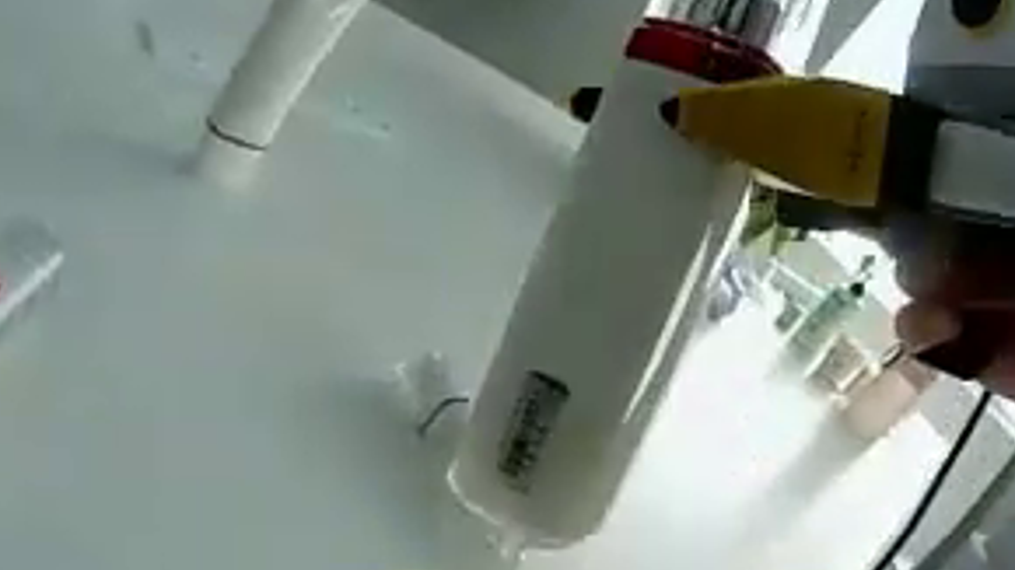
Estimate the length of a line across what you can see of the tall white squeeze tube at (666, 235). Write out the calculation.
Physical size ~ 3.8 cm
Endpoints: (568, 194), (720, 258)
Apparent size = sqrt((720 - 568)**2 + (258 - 194)**2) = 165 px
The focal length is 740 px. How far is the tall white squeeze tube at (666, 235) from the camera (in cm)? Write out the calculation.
Distance from the camera = focal length * physical size / apparent size = 740 * 3.8 / 165 = 17.0 cm
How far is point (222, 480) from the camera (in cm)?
24.2
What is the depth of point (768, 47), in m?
0.168
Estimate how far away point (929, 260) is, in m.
0.225
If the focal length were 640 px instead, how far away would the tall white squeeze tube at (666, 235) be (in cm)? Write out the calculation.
Distance from the camera = focal length * physical size / apparent size = 640 * 3.8 / 165 = 14.7 cm
